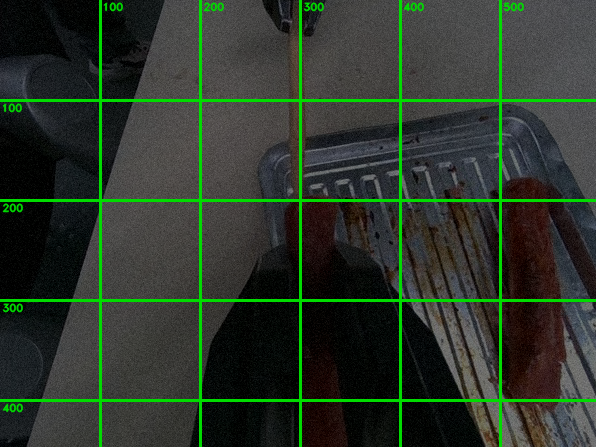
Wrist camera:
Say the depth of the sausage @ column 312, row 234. 3.4 in.
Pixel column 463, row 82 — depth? 7.9 in.
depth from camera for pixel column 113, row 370 6.0 in.
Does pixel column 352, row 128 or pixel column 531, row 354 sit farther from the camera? Pixel column 352, row 128.
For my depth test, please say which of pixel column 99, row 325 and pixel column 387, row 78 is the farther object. Pixel column 387, row 78.
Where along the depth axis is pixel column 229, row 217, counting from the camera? 7.0 in.
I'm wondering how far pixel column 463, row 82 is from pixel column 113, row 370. 8.8 in.
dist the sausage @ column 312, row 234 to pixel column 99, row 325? 4.7 in.
